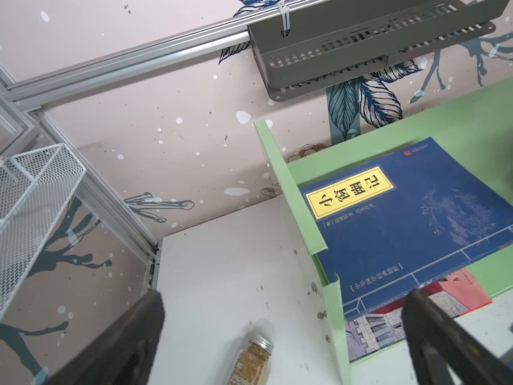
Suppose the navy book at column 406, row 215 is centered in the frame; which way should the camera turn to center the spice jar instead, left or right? left
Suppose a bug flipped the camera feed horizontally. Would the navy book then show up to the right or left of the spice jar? left
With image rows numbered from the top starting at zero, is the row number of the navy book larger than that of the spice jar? no
